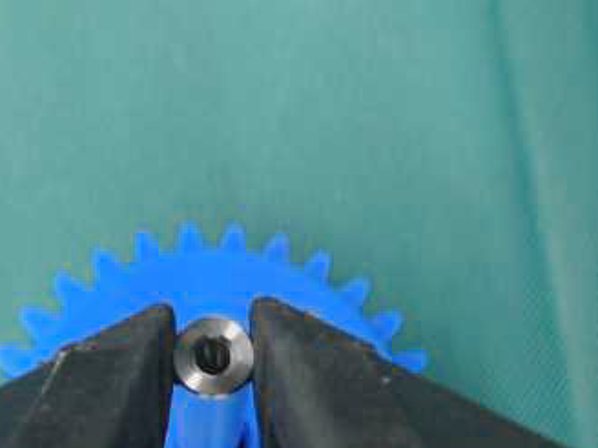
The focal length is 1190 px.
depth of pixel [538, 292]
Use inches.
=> Approximately 10.4 inches.
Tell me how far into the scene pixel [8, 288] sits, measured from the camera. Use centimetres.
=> Depth: 25.1 centimetres.
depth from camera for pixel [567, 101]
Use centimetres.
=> 28.2 centimetres or so.
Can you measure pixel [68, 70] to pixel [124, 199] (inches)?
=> Somewhere around 1.4 inches.
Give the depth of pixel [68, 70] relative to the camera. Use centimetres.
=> Approximately 27.5 centimetres.
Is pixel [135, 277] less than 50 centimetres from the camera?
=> yes
